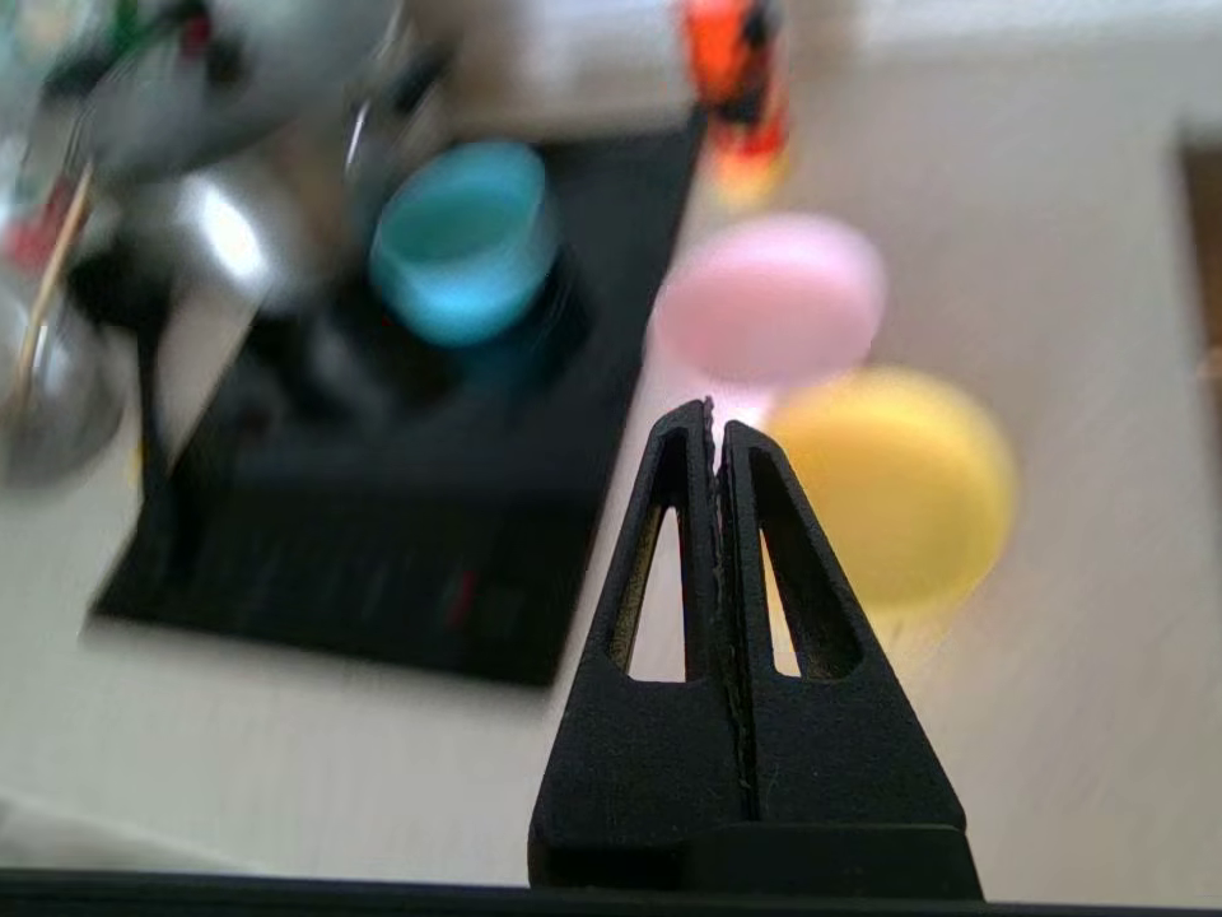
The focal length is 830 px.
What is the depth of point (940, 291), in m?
0.463
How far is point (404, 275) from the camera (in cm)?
50.4
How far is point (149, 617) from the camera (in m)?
0.508
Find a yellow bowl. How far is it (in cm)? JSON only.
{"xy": [889, 437], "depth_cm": 40.3}
